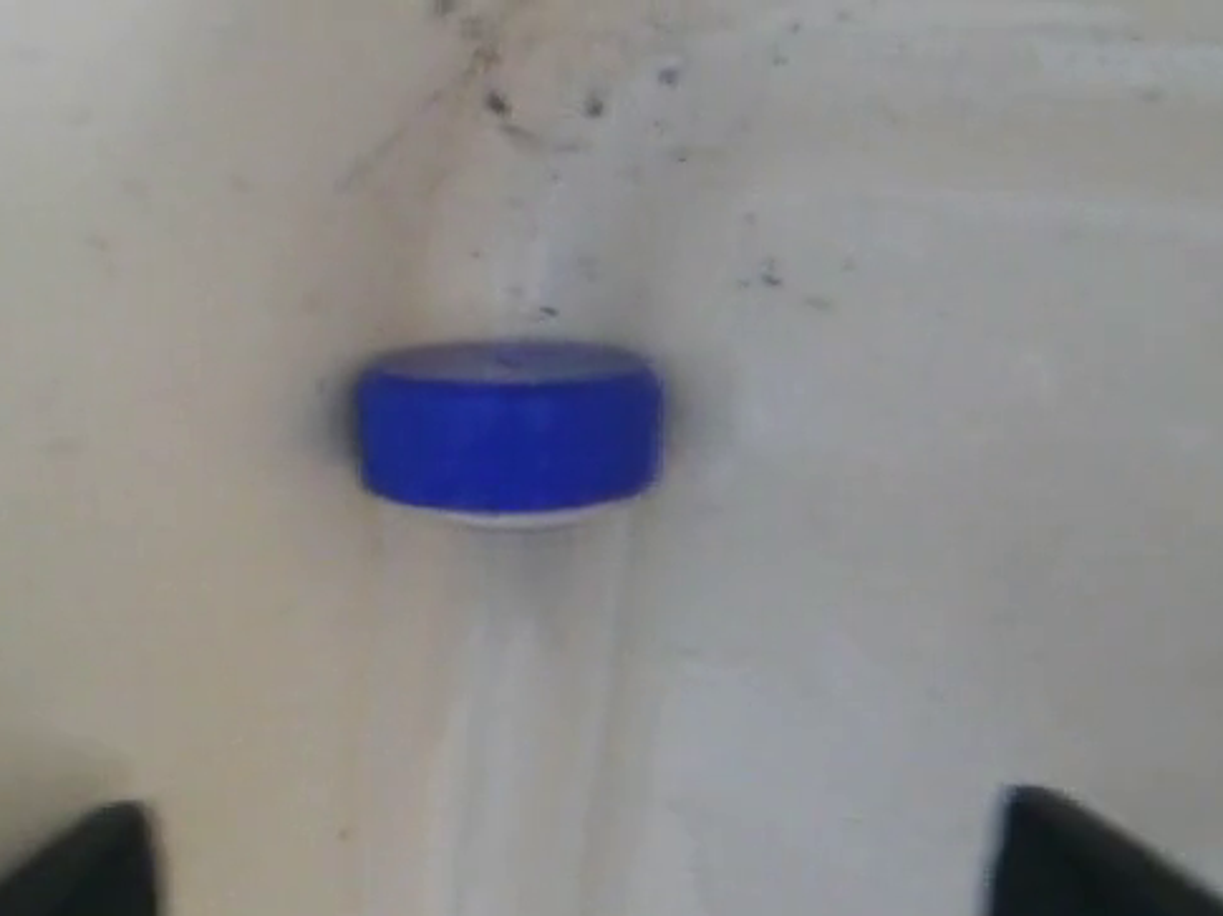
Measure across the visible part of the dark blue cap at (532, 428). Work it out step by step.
Real span ~ 3.3 cm
Edges: (359, 428), (661, 428)
Span in the image = 661 - 359 = 302 px
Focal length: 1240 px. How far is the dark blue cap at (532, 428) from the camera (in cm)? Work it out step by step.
Distance = focal length * real span / span in the image = 1240 * 3.3 / 302 = 13.5 cm
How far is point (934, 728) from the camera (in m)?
0.14
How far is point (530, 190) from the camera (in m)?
0.14
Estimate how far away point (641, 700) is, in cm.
15.5
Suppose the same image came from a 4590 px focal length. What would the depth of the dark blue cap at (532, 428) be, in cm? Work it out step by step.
Distance = focal length * real span / span in the image = 4590 * 3.3 / 302 = 50.2 cm
